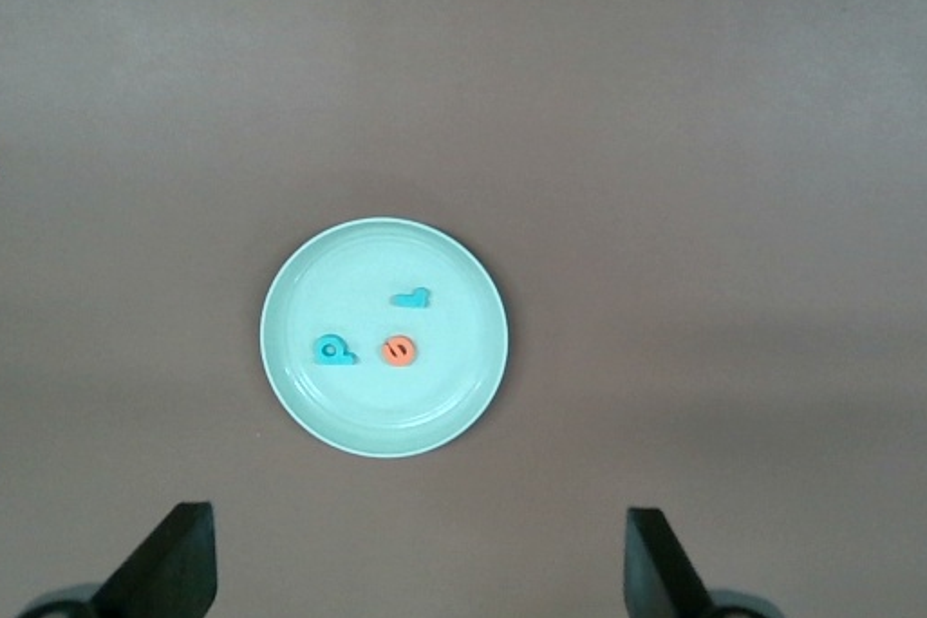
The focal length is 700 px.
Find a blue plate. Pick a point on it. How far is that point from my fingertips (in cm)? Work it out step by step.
Where the fingertips would meet: pixel (426, 523), depth ≈ 16.4 cm
Blue plate: pixel (382, 324), depth ≈ 57.7 cm
Forward = object depth - fingertip depth = 57.7 - 16.4 = 41.3 cm
Right of the fingertips ≈ -6.4 cm
Down from the fingertips ≈ -1.4 cm
Distance = sqrt(forward^2 + right^2 + down^2) = sqrt(41.3^2 + (-6.4)^2 + (-1.4)^2) = 41.8 cm
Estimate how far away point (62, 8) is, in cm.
54.6
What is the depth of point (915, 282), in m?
0.57
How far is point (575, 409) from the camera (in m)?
0.59
